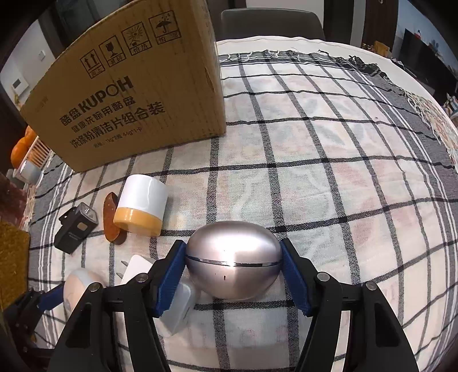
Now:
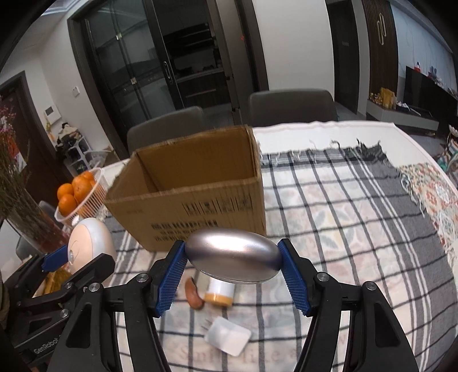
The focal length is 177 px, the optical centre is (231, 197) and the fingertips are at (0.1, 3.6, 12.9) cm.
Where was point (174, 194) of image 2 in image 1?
[71, 46]
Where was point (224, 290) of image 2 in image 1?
[144, 203]
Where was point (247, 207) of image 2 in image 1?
[172, 35]
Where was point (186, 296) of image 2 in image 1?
[103, 224]
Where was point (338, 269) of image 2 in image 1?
[351, 173]
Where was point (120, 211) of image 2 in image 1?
[31, 113]
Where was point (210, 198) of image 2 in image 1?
[112, 31]
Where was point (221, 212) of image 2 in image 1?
[131, 54]
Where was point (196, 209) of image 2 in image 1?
[97, 61]
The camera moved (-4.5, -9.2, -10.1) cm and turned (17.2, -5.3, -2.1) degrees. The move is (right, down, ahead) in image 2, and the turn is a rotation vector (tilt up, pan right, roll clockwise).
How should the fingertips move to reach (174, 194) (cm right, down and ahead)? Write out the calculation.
In image 1: (71, 46)
Lens distortion: too large to triangulate
Estimated depth ≈ 18.9 cm
Right of the camera ≈ -6.3 cm
Down from the camera ≈ -0.3 cm
From the fingertips = (right, down, depth) − fingertips = (-6.3, -0.3, 18.9) − (0.1, 3.6, 12.9) = (-6.4, -3.9, 6.0) cm
If I closed now, would that point be between the fingertips? no
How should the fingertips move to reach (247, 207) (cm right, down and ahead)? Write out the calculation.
In image 1: (172, 35)
Lens distortion: too large to triangulate
Estimated depth ≈ 20.2 cm
Right of the camera = (x − centre x) × depth / focal length = (247 − 231) × 20.2 / 177 = 1.8 cm
Down from the camera = (y − centre y) × depth / focal length = (207 − 197) × 20.2 / 177 = 1.1 cm
From the fingertips = (right, down, depth) − fingertips = (1.8, 1.1, 20.2) − (0.1, 3.6, 12.9) = (1.7, -2.5, 7.3) cm
If I closed now, would that point be between the fingertips? no
